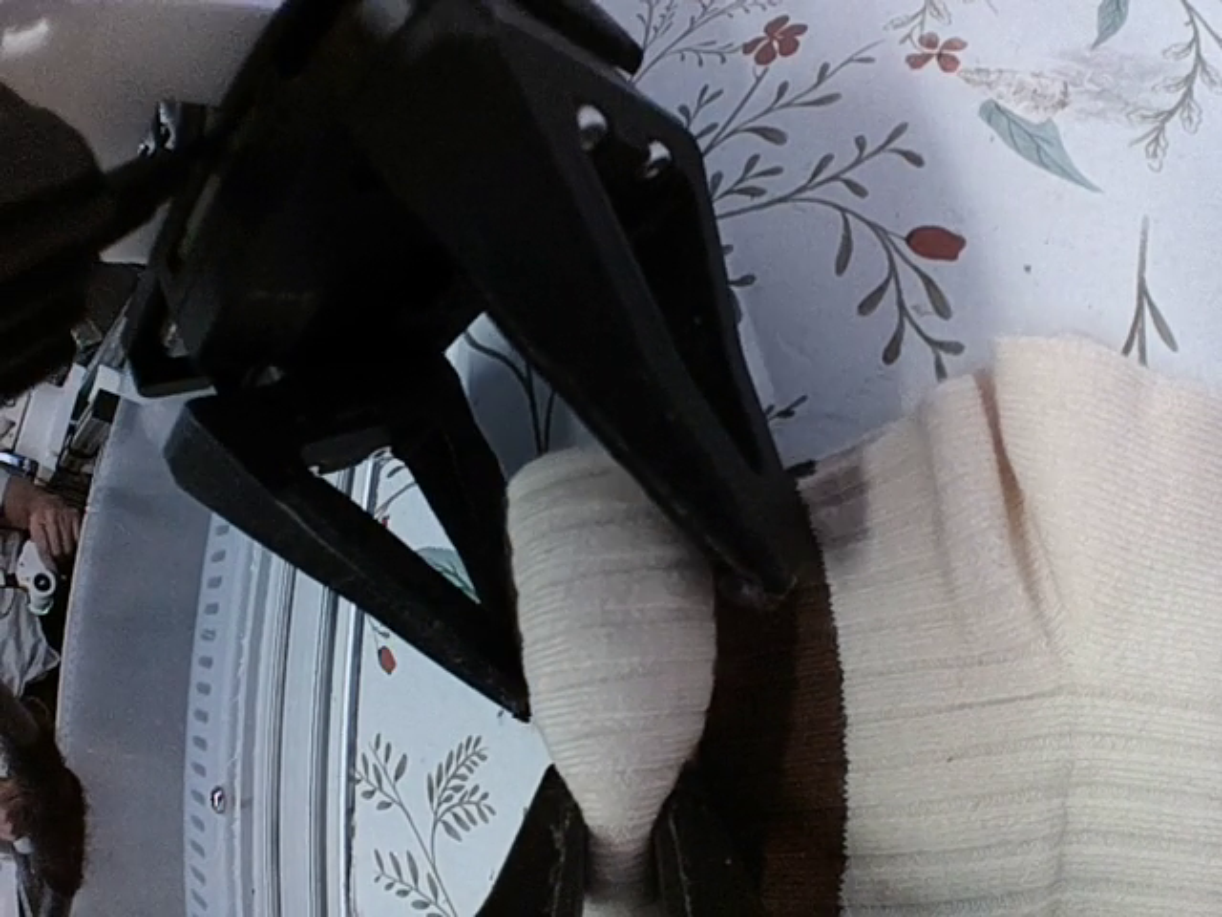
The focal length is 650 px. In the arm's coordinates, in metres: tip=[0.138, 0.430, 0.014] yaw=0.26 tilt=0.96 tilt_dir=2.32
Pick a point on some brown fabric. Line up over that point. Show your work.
Brown fabric: pixel (774, 734)
Going straight down, the gripper lands at: (622, 787)
Error right in the image: about 0.022 m
Error up in the image: about 0.008 m
Image right, in the arm's axes = (cos(yaw), sin(yaw)) = (cos(0.26), sin(0.26)) = (0.966, 0.257)
Image up, in the arm's axes = (-sin(yaw), cos(yaw)) = (-0.257, 0.966)
Move = error right * image right + error up * image up = 0.022 * (0.966, 0.257) + 0.008 * (-0.257, 0.966) = (0.019, 0.013) m
Goal = tip + move = (0.138, 0.430) + (0.019, 0.013) = (0.157, 0.443) m
Length of the move = sqrt(0.019^2 + 0.013^2) = 0.023 m
Lined up before the move (within 0.02 m)? 0.023 >= 0.02, so no
